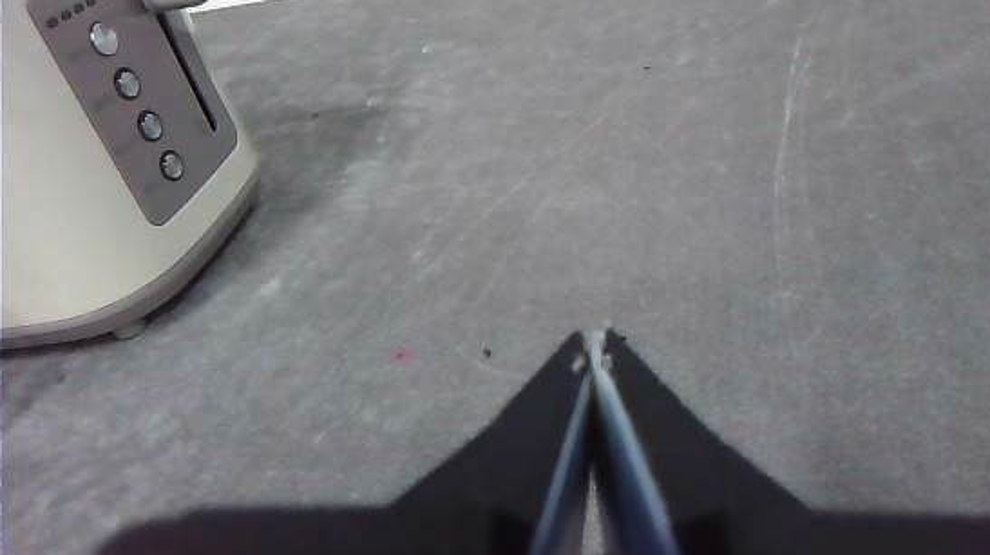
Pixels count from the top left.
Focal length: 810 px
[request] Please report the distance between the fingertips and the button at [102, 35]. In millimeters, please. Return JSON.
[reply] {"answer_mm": 311}
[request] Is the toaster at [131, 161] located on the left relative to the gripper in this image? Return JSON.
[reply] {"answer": true}
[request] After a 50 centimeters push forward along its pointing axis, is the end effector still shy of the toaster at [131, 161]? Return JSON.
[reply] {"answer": false}
